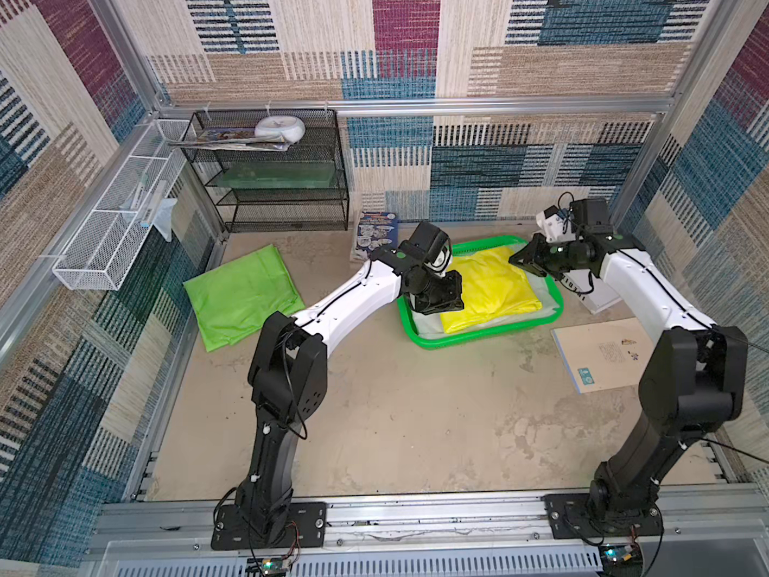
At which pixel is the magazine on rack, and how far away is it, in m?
(220, 138), 0.939 m
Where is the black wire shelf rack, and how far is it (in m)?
(276, 170), 1.084 m
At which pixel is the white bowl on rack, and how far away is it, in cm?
(290, 128), 90.1 cm
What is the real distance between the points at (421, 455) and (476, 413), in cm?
14.7
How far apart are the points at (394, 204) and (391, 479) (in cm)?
72.3
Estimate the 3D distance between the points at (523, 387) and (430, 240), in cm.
43.2
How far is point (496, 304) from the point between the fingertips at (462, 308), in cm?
9.9
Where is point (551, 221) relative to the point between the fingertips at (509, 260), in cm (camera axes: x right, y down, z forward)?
7.1, -8.1, -5.5
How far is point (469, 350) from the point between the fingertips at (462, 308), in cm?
14.5
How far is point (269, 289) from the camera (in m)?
1.050
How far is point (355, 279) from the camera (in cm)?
61.5
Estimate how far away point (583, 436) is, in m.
0.844
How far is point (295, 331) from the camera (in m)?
0.549
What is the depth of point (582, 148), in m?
1.087
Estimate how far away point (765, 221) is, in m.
0.747
